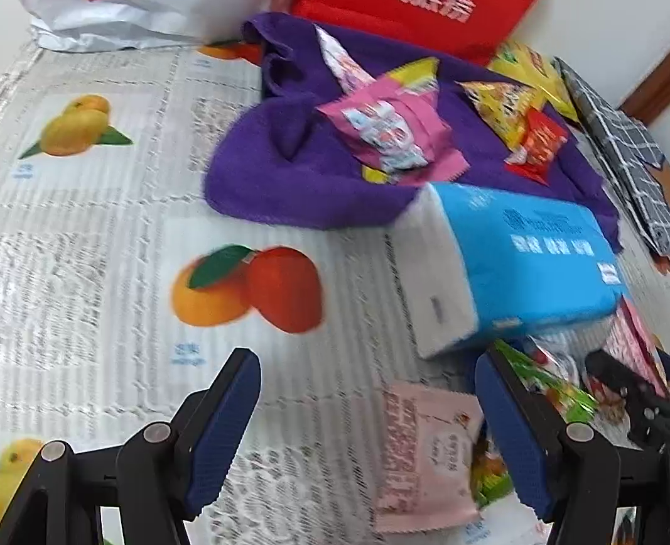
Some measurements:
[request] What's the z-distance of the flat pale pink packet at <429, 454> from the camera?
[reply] Close to 16.7 cm.
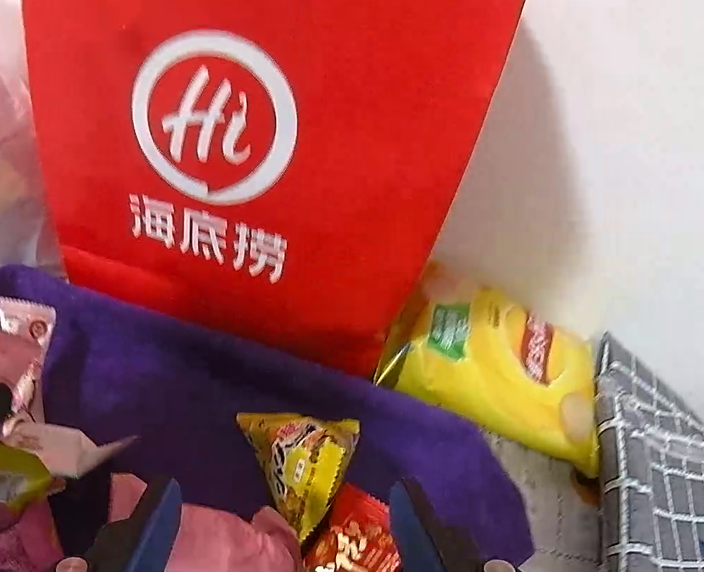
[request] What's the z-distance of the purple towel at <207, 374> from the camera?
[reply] Close to 24.1 cm.
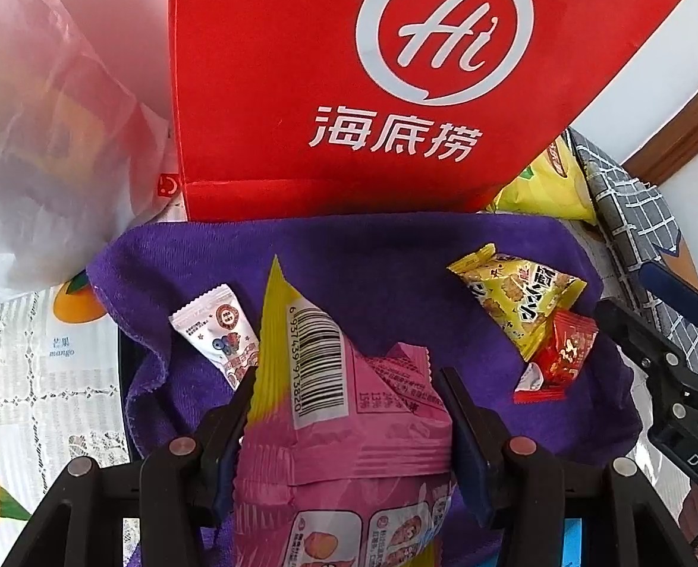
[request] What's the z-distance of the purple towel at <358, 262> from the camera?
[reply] Close to 23.0 cm.
